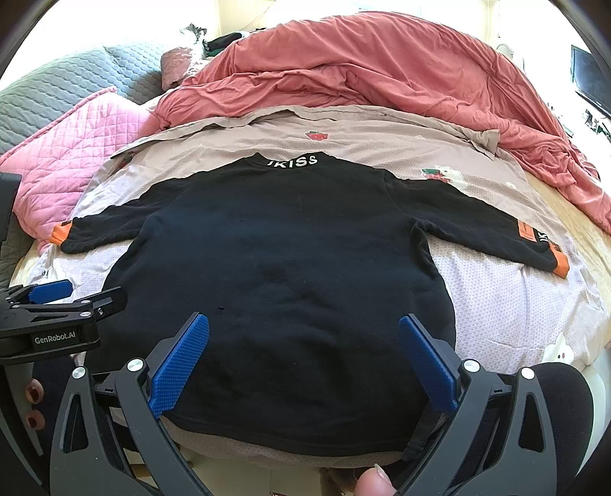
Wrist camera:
In this photo, does point x=476, y=197 lie less than 90 cm from the point the shot was taken from?
=> yep
I'm trying to figure out if point x=321, y=124 or point x=308, y=357 is closer to the camera. Which?
=> point x=308, y=357
Does point x=197, y=304 appear closer to the camera than point x=288, y=422 in this picture?
=> nope
